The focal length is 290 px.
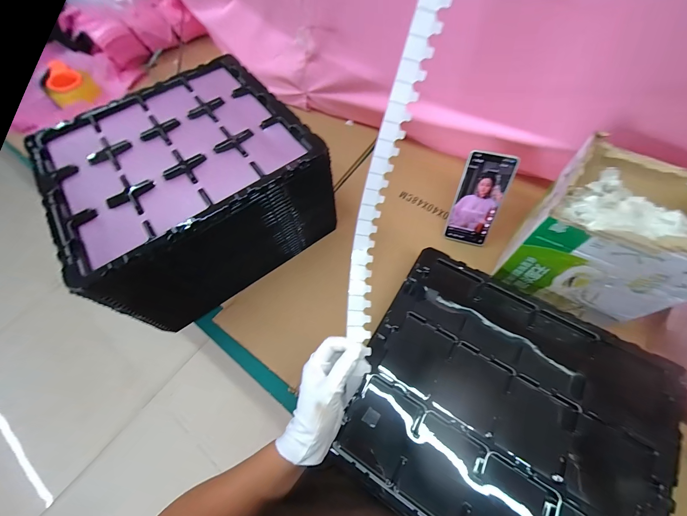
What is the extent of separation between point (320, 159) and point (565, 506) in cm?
52.1

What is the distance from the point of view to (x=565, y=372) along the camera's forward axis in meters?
0.39

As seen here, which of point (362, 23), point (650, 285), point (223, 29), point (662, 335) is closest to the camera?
point (650, 285)

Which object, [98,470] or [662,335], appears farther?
[98,470]

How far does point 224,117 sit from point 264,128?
0.263ft

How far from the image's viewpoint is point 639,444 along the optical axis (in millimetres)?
351

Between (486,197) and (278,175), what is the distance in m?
0.36

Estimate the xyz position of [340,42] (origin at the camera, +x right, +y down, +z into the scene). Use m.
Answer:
(-0.005, -0.446, 0.603)

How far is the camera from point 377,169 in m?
0.36

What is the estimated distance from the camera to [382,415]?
38.6 cm

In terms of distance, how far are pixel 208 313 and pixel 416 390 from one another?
0.37 m

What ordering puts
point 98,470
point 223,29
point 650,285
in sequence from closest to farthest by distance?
point 650,285 → point 223,29 → point 98,470

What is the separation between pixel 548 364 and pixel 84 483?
149.2 centimetres

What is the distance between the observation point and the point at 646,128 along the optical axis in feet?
1.55

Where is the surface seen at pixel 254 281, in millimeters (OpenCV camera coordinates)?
(-164, 43, 539)

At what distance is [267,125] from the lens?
0.46 meters

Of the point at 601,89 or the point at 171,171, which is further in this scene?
the point at 601,89

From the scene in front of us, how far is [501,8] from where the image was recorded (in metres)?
0.44

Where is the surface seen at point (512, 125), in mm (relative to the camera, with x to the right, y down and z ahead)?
(311, -244, 535)

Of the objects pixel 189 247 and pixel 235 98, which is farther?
pixel 235 98

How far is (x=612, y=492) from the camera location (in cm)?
33.8

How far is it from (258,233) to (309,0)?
50.3 cm

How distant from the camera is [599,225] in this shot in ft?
1.31
